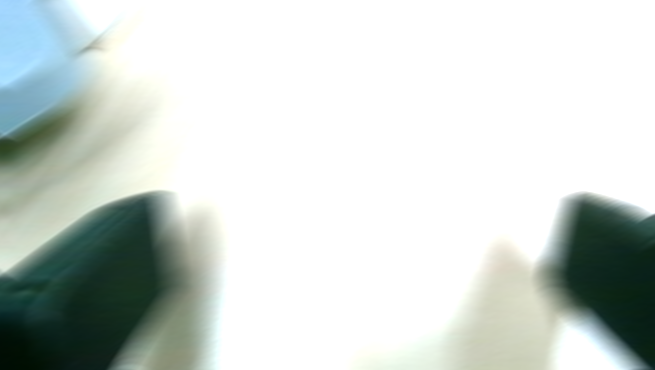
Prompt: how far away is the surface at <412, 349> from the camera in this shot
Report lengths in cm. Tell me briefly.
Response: About 9.2 centimetres.

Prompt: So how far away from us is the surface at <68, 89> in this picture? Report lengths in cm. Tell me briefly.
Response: I'd estimate 9.0 centimetres.

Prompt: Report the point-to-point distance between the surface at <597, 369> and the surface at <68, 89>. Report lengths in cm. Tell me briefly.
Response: Just about 13.9 centimetres.

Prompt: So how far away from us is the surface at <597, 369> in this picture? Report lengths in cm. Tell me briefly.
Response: About 9.1 centimetres.

